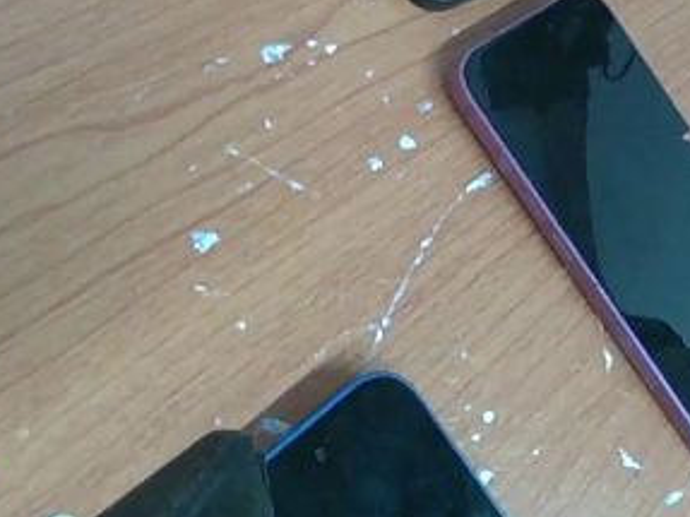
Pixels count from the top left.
Tell me the distance between the camera and the spot at [631, 395]. 10.7 inches.
How much larger is the depth of the spot at [486, 186] than that of the spot at [22, 417]? 2.4 inches.
The spot at [558, 171] is how far from the camera? 10.7 inches.
I need to know which is nearer the camera, the spot at [68, 429] or the spot at [597, 8]. The spot at [68, 429].
quick q: the spot at [186, 335] under 4 inches from the cam? (yes/no) No.
